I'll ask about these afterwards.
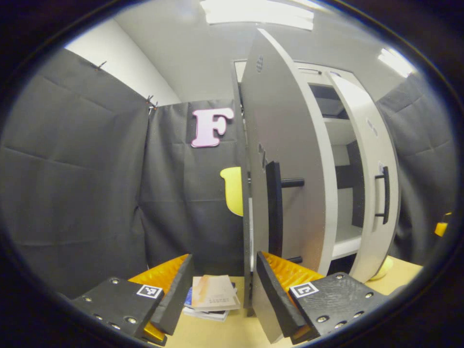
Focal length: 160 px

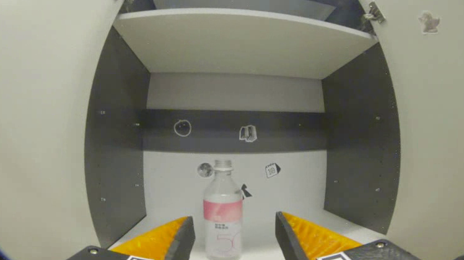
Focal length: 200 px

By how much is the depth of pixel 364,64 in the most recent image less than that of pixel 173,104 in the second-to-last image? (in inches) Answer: 27 inches
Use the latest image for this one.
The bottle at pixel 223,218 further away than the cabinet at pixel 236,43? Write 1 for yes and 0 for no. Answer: 0
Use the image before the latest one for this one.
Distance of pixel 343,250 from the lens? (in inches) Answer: 14 inches
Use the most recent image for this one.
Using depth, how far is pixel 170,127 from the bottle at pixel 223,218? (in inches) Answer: 12 inches
